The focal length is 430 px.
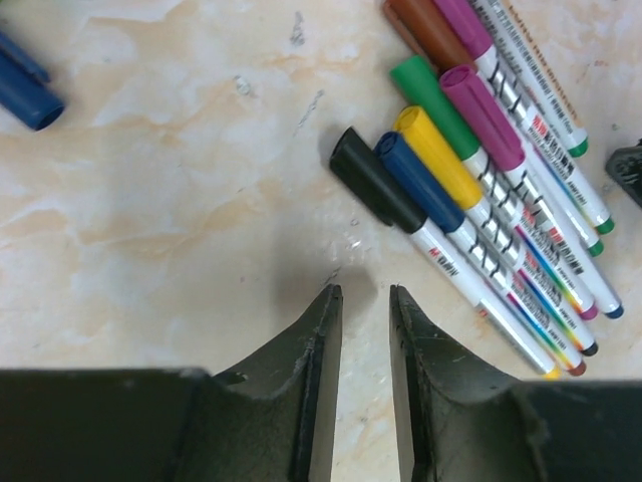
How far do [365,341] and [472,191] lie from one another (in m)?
0.068

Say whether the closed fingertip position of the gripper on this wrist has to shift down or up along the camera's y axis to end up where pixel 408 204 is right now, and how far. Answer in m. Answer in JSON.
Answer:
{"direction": "up", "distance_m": 0.032}

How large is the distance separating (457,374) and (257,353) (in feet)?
0.133

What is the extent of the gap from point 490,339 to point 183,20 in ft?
0.528

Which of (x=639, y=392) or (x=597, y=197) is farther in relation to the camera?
(x=597, y=197)

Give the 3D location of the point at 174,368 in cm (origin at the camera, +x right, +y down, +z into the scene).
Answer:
(-4.6, 4.0, 14.1)

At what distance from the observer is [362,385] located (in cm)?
16.1

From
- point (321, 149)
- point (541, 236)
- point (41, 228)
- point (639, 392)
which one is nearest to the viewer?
point (639, 392)

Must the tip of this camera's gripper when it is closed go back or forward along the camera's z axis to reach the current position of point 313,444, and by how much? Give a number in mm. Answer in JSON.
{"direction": "back", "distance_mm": 54}

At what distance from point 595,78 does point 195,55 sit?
0.165m

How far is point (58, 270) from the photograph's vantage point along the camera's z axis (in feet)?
0.421

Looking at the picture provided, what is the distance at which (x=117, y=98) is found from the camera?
127 millimetres

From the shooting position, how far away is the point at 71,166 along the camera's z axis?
4.97 inches

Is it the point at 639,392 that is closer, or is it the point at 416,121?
the point at 639,392

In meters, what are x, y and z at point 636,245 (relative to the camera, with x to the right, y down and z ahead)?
(0.156, 0.002, 0.198)

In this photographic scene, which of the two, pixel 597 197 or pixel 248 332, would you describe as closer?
pixel 248 332

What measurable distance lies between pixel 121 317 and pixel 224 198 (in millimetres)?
46

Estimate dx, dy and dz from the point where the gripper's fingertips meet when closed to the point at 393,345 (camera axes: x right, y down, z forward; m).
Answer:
(0.011, 0.018, 0.004)

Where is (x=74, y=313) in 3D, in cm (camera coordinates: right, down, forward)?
(-7.0, 2.1, 13.1)

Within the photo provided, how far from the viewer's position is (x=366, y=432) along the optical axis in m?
0.164

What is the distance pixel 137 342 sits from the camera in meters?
0.137

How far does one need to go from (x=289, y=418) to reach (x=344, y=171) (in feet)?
0.299

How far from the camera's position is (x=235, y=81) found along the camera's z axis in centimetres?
13.6

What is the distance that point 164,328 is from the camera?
13.8 centimetres

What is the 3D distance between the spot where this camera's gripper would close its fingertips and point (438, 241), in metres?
0.034

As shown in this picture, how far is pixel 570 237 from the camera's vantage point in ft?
0.552

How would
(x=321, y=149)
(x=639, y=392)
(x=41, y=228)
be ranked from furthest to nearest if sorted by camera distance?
(x=321, y=149), (x=41, y=228), (x=639, y=392)
